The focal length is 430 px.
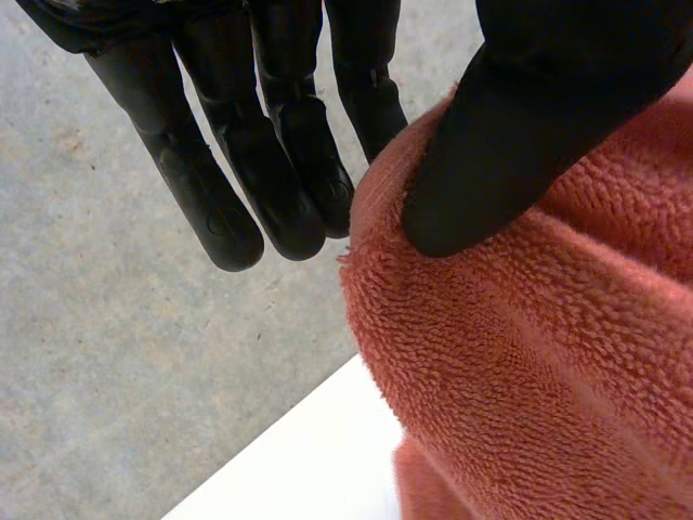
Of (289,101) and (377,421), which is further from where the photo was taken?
(377,421)

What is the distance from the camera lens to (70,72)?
48.1cm

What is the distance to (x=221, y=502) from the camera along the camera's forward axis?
441 mm

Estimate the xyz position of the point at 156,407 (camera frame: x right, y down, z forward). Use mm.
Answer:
(-224, 169, 495)

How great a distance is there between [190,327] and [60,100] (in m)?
0.30

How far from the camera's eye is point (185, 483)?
500 mm

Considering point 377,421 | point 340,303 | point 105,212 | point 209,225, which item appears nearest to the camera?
point 209,225

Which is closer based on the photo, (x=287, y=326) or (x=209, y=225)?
(x=209, y=225)

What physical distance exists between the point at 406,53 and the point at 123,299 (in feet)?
1.68

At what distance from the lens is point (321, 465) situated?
0.40m

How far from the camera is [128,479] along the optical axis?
1.581 ft

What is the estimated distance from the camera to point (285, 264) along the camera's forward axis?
0.55 metres

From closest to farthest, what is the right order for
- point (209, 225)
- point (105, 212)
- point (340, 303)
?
point (209, 225) → point (105, 212) → point (340, 303)

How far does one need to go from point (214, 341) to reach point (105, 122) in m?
0.29

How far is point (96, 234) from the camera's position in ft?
1.58

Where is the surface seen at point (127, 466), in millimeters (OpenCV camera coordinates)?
(-252, 232, 482)

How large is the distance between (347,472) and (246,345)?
219mm

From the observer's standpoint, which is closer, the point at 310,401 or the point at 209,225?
the point at 209,225

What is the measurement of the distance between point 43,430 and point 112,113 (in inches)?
14.32

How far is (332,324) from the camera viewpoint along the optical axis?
1.866ft

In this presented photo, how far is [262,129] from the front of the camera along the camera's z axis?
0.13 meters

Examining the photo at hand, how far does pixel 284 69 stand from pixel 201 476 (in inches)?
20.11

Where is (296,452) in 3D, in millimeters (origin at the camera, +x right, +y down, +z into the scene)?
(-54, 199, 445)
